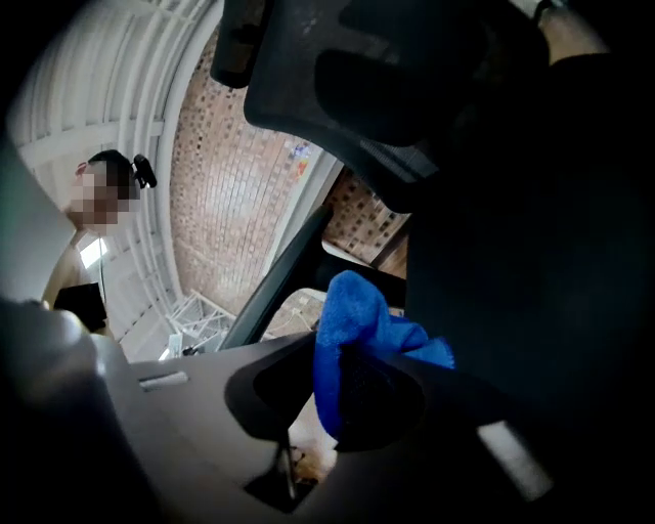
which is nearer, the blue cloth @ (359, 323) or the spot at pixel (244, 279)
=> the blue cloth @ (359, 323)
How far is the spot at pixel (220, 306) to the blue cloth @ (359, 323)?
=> approx. 2.86 m
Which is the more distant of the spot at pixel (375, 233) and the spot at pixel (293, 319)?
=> the spot at pixel (293, 319)
